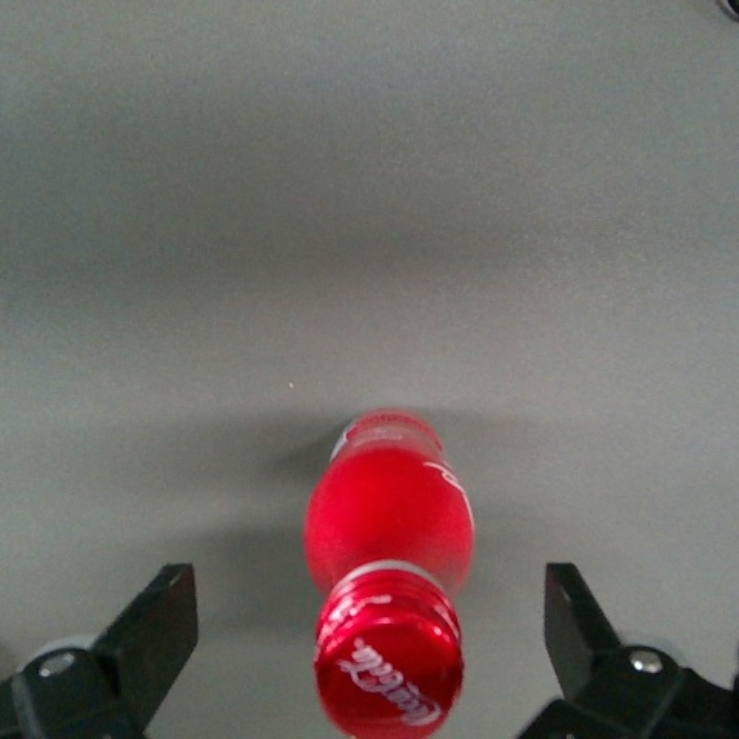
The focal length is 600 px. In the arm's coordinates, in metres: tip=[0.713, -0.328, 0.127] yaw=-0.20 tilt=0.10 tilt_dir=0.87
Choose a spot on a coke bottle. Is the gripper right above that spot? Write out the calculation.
Coke bottle: at (387, 547)
Where the gripper would land: (364, 573)
Offset right in the image ≈ 0.006 m
Offset up in the image ≈ 0.009 m
Image right, in the arm's axes = (cos(yaw), sin(yaw)) = (cos(-0.20), sin(-0.20)) = (0.980, -0.199)
Image up, in the arm's axes = (-sin(yaw), cos(yaw)) = (0.199, 0.980)
Move = offset right * image right + offset up * image up = 0.006 * (0.980, -0.199) + 0.009 * (0.199, 0.980) = (0.008, 0.008) m
Goal = tip + move = (0.713, -0.328) + (0.008, 0.008) = (0.721, -0.320) m
Length of the move = sqrt(0.008^2 + 0.008^2) = 0.011 m
Lined up (within 0.02 m)? 0.011 < 0.02, so yes
